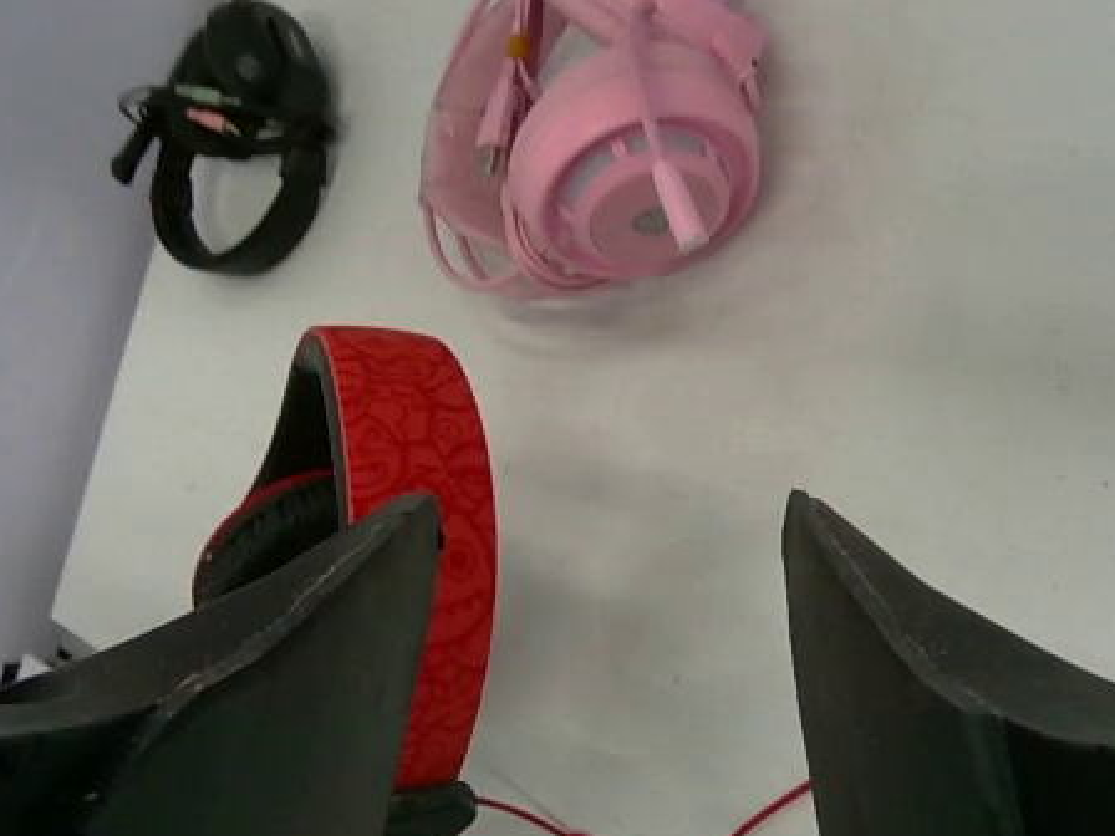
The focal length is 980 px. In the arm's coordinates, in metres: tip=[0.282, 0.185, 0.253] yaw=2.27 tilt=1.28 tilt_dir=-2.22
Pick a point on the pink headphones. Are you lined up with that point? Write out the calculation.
Pink headphones: pixel (603, 172)
Going straight down, the gripper lands at: (1050, 634)
Offset right in the picture: about -0.120 m
Offset up in the picture: about 0.173 m
Picture right, in the arm's axes = (cos(yaw), sin(yaw)) = (cos(2.27), sin(2.27)) = (-0.644, 0.765)
Picture up, in the arm's axes = (-sin(yaw), cos(yaw)) = (-0.765, -0.644)
Move = offset right * picture right + offset up * picture up = -0.120 * (-0.644, 0.765) + 0.173 * (-0.765, -0.644) = (-0.055, -0.203) m
New position = tip + move = (0.282, 0.185) + (-0.055, -0.203) = (0.227, -0.018) m
Distance to move = sqrt((-0.055)^2 + (-0.203)^2) = 0.210 m
Lined up (within 0.02 m)? 0.210 >= 0.02, so no
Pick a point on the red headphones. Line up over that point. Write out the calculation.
Red headphones: pixel (414, 446)
Going straight down, the gripper lands at: (1050, 634)
Offset right in the picture: about -0.096 m
Offset up in the picture: about 0.036 m
Picture right, in the arm's axes = (cos(yaw), sin(yaw)) = (cos(2.27), sin(2.27)) = (-0.644, 0.765)
Picture up, in the arm's axes = (-sin(yaw), cos(yaw)) = (-0.765, -0.644)
Move = offset right * picture right + offset up * picture up = -0.096 * (-0.644, 0.765) + 0.036 * (-0.765, -0.644) = (0.034, -0.097) m
New position = tip + move = (0.282, 0.185) + (0.034, -0.097) = (0.316, 0.088) m
Distance to move = sqrt(0.034^2 + (-0.097)^2) = 0.103 m
Lined up to begin with (within 0.02 m)? 0.103 >= 0.02, so no
